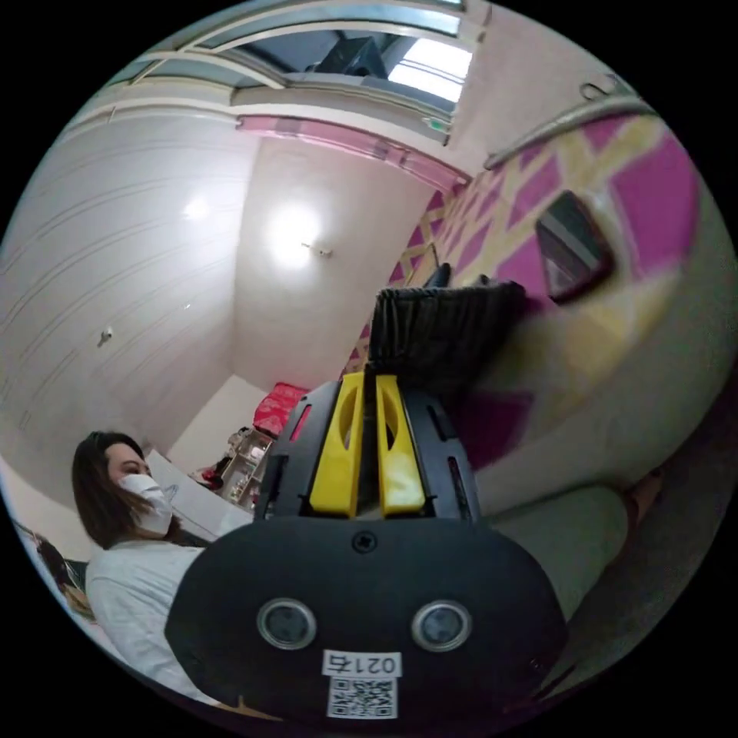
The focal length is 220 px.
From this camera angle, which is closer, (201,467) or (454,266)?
(454,266)

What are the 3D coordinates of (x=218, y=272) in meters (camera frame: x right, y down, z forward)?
(-1.964, -1.294, 2.202)

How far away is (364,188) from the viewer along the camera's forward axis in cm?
167.0

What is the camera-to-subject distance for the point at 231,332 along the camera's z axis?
3168 millimetres

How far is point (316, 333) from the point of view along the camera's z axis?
9.598 ft

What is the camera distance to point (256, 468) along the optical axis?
9.498 ft

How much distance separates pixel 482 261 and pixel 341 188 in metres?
2.040

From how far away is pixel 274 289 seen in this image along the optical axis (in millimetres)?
2579

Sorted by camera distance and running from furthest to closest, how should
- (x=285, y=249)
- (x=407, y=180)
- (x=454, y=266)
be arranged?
1. (x=285, y=249)
2. (x=407, y=180)
3. (x=454, y=266)

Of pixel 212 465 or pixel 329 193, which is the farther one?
pixel 212 465

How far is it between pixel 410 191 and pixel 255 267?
2.049 metres

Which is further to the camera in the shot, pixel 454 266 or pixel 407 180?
pixel 407 180

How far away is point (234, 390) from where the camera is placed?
3.707 m

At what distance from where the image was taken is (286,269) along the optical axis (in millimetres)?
2376

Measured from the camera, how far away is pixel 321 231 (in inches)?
79.78

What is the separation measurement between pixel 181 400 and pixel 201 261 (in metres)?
2.079

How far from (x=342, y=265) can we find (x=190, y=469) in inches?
146.15

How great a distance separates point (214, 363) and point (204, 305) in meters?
1.172

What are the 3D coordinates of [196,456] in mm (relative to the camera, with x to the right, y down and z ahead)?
(-2848, 1324, 2704)

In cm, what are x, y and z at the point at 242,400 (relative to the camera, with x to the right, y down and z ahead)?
(-244.2, 50.1, 366.6)

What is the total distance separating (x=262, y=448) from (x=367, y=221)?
350.8cm

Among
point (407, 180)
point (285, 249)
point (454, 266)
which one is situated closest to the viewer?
point (454, 266)

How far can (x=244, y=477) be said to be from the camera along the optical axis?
2812 mm
